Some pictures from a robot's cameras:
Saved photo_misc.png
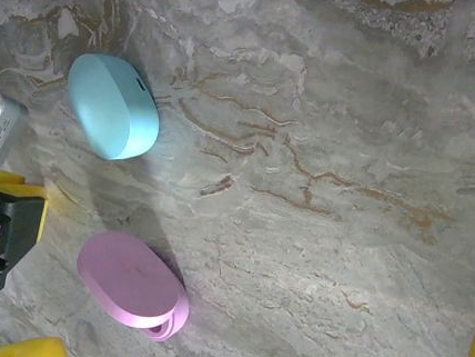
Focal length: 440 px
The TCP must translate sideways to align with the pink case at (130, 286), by 67 mm to the left.
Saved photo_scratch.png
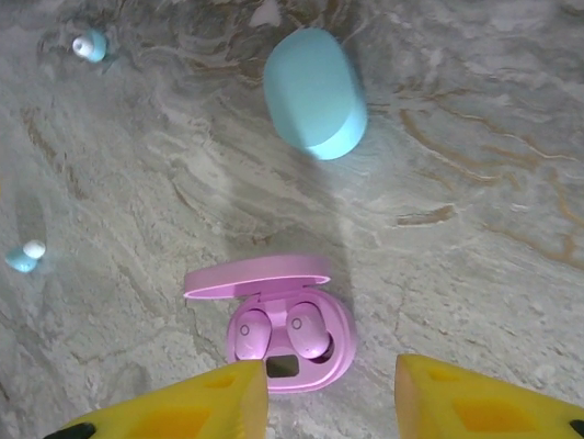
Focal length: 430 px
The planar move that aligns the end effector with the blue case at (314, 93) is 6 mm to the left and 42 mm up.
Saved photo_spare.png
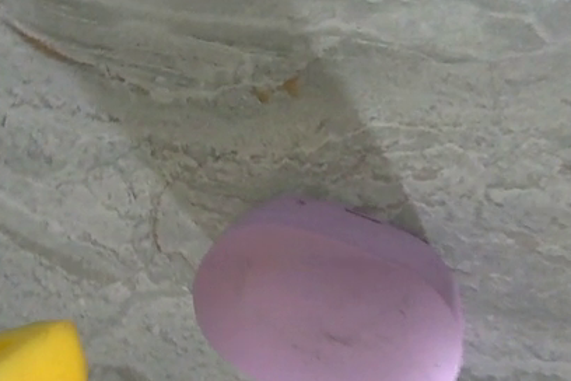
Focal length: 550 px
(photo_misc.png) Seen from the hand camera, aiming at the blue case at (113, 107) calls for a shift up.
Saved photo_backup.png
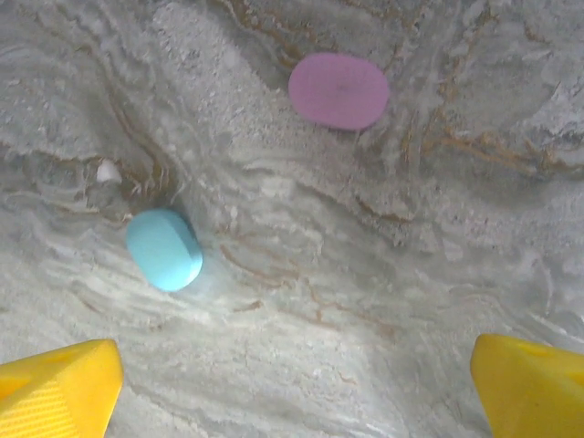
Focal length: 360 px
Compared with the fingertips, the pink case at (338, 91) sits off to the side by 26 mm to the right.
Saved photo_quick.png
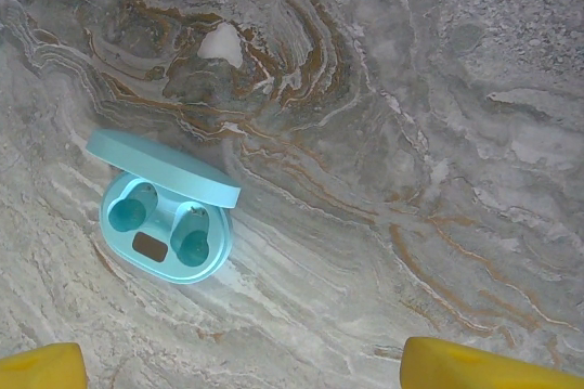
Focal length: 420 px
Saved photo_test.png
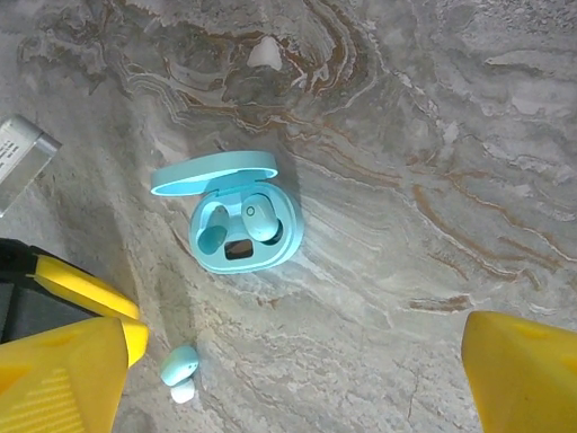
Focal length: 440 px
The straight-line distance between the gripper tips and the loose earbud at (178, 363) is 153 mm.
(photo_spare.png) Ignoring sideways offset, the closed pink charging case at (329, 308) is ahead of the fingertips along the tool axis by 17 mm.
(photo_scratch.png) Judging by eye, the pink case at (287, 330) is 169 mm from the camera.
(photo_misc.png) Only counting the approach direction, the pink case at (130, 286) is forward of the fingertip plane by 105 mm.
